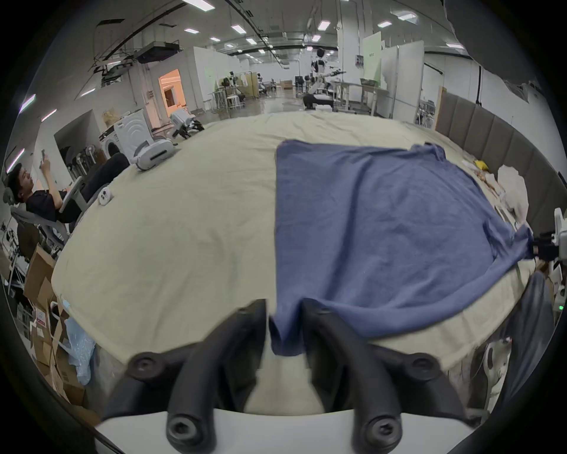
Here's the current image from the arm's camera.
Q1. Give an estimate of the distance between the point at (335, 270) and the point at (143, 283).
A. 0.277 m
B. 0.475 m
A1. A

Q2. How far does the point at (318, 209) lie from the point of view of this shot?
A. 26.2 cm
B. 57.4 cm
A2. A

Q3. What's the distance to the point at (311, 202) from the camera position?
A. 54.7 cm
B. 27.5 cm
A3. B

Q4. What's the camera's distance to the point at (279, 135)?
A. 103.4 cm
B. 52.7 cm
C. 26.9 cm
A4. B

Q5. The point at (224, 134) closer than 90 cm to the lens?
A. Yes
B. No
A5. A

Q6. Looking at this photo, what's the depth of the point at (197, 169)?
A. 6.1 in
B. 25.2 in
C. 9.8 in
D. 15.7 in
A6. D

